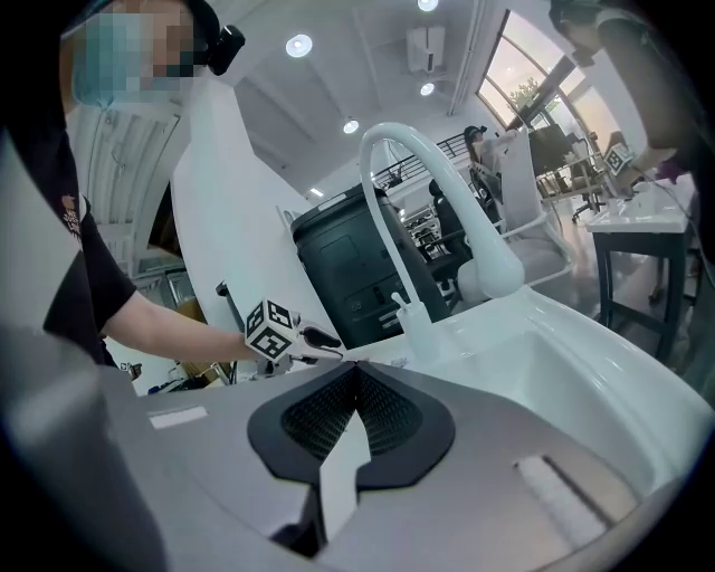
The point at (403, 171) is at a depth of 4.59 meters.
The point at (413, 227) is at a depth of 4.34 meters.
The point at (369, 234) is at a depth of 0.74 meters.
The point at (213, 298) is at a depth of 1.00 meters.
